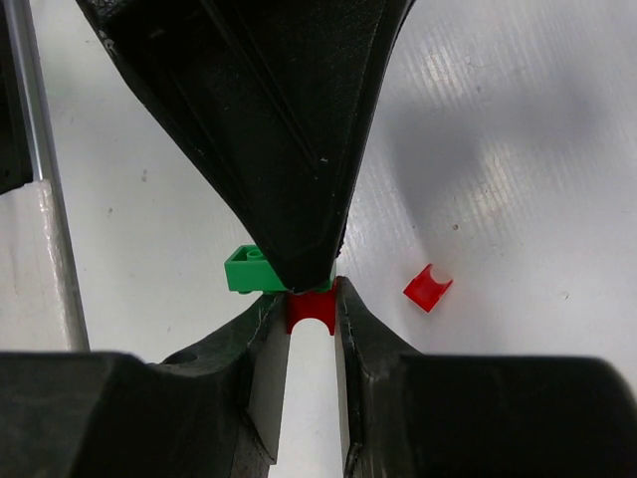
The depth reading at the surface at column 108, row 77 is 309 mm.
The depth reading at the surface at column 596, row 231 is 193 mm.
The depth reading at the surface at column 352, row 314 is 103 mm.
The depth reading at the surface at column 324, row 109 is 91 mm.
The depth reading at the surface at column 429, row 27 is 228 mm.
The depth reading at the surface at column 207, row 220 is 269 mm.
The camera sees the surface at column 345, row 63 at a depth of 87 mm.
